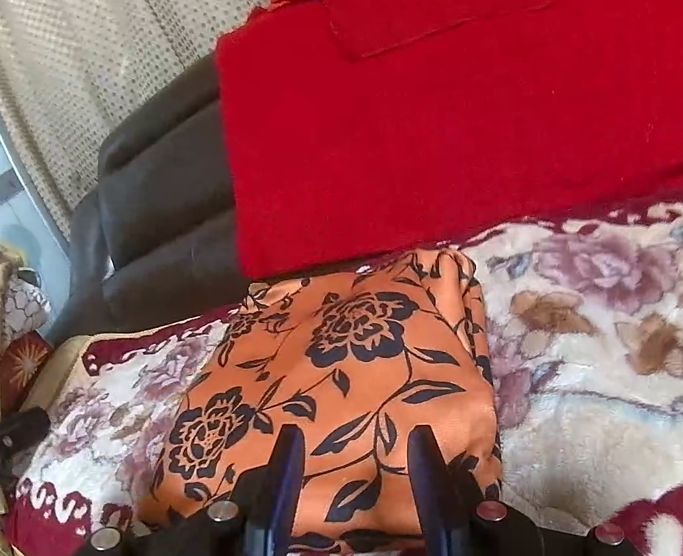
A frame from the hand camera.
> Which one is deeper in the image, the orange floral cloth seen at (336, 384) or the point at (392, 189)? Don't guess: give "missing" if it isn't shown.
point at (392, 189)
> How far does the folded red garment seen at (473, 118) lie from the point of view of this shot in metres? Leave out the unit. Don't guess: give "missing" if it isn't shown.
0.502
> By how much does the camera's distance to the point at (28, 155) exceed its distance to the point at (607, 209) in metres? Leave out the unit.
0.633
